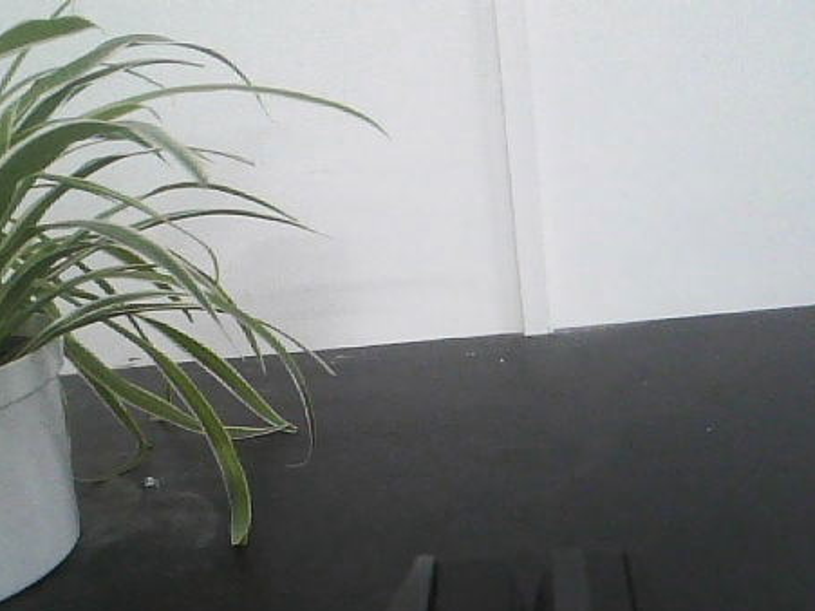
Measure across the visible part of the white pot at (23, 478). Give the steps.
Physical size: about 12.8 cm
Edges: (23, 358), (23, 588)
Size in the image = 588 - 358 = 230 px
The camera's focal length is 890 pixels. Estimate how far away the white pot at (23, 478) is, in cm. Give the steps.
Depth = focal length * physical size / size in the image = 890 * 12.8 / 230 = 49.5 cm
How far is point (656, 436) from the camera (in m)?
0.618
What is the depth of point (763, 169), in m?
0.836
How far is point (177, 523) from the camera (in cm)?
55.5
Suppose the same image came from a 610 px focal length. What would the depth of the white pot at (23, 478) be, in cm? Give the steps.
Depth = focal length * physical size / size in the image = 610 * 12.8 / 230 = 33.9 cm
